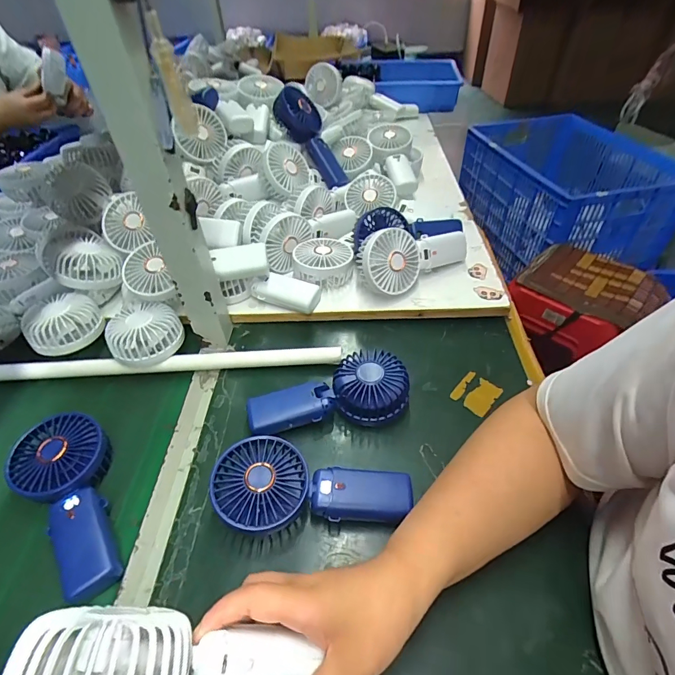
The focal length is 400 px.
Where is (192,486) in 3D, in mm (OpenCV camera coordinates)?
(-146, 150, 400)

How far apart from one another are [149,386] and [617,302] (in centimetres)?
101.4

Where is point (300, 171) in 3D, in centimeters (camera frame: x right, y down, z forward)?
(-6.1, -27.4, 65.7)

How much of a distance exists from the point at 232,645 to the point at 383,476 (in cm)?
18.5

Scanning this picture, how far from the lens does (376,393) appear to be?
0.430 meters

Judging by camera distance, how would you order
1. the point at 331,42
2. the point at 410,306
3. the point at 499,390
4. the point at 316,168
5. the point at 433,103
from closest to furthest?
1. the point at 499,390
2. the point at 410,306
3. the point at 316,168
4. the point at 433,103
5. the point at 331,42

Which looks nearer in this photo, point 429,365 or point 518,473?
point 518,473

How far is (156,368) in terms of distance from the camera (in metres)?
0.492

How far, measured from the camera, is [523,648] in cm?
30.9

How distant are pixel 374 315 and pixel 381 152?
37.1 centimetres

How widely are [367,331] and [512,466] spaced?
270 millimetres

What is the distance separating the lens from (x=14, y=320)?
20.38 inches

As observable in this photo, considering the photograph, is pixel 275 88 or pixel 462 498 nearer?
pixel 462 498

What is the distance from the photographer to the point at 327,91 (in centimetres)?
88.5

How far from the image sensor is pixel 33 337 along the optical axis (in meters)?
0.485

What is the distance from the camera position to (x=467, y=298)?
1.823 feet

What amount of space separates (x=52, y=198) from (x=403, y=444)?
23.75 inches

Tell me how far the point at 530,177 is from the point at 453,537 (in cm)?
141.1

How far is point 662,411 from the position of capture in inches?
9.31

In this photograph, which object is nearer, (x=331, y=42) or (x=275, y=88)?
(x=275, y=88)

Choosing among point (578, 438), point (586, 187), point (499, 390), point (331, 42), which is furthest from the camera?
point (331, 42)

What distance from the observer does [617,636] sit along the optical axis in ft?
0.917

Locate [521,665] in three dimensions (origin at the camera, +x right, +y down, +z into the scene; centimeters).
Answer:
(14.0, 24.9, 30.2)
